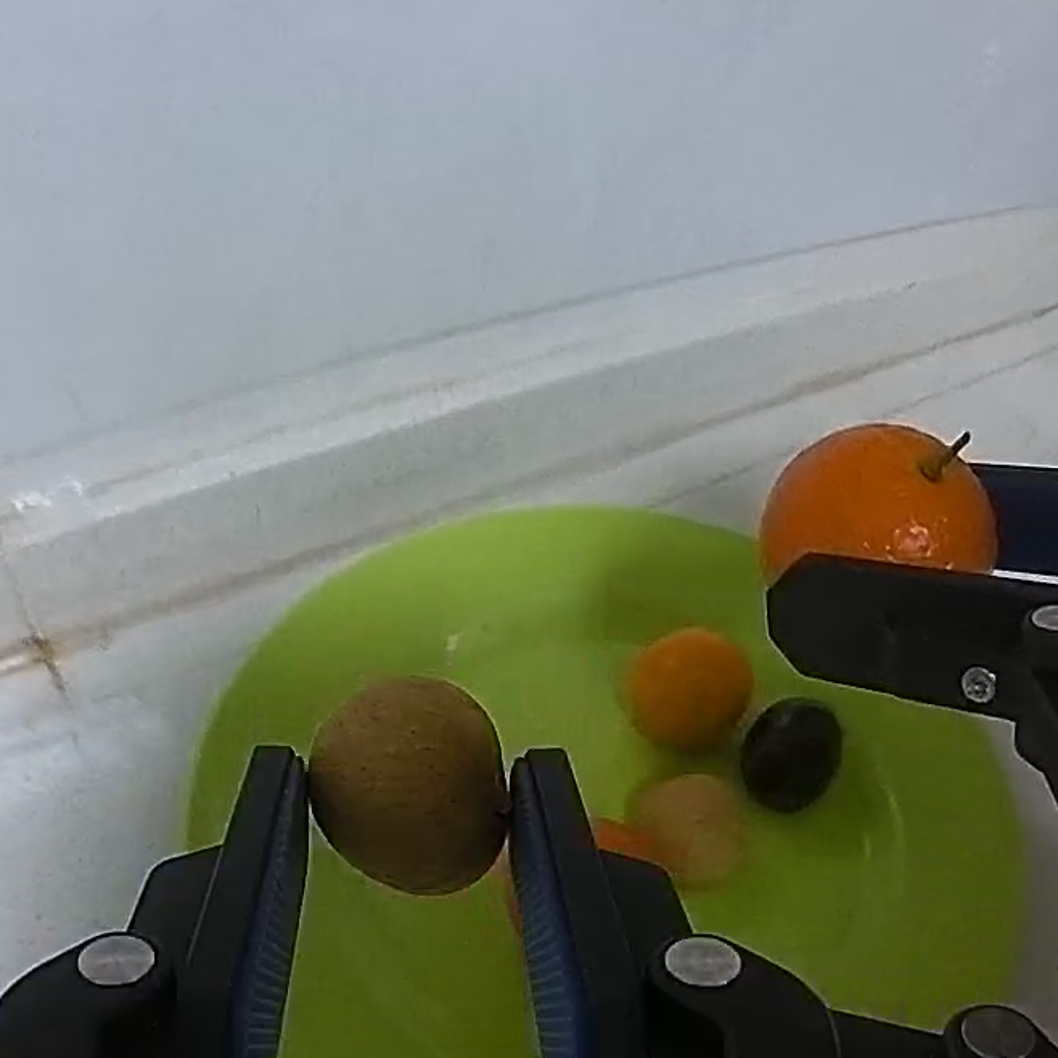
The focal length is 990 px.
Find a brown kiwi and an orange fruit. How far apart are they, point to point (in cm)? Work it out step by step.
Brown kiwi: at (404, 758), depth ≈ 10.8 cm
Orange fruit: at (878, 489), depth ≈ 13.9 cm
Offset across the image ≈ 7.9 cm
Depth offset = 13.9 - 10.8 = 3.1 cm
Distance = sqrt(offset across the image^2 + depth offset^2) = sqrt(7.9^2 + 3.1^2) = 8.5 cm
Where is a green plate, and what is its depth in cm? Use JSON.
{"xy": [886, 896], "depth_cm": 22.2}
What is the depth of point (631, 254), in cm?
33.5
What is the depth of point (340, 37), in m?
0.240
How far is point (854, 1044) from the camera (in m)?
0.065
